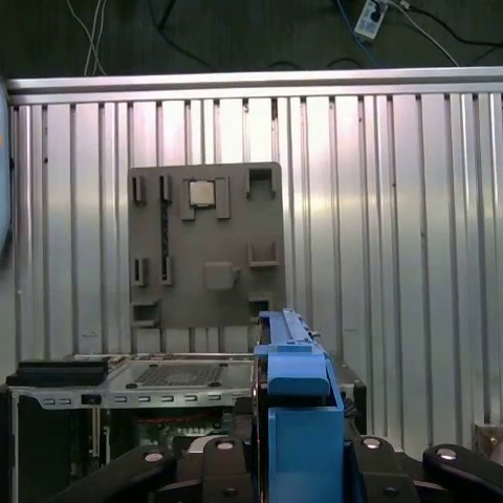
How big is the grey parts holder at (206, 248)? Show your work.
Real span ≈ 21.6 cm
Edge pixels: (203, 166), (209, 326)
Span in the image = √((209 − 203)² + (326 − 166)²) = 160 px
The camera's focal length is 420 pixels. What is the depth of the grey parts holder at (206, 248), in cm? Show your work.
Depth = focal length × real span / span in the image = 420 × 21.6 / 160 = 56.7 cm
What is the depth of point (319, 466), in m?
0.115
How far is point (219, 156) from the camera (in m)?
0.573
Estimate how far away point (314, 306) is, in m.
0.566
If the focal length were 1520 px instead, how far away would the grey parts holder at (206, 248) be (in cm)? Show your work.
Depth = focal length × real span / span in the image = 1520 × 21.6 / 160 = 205.2 cm
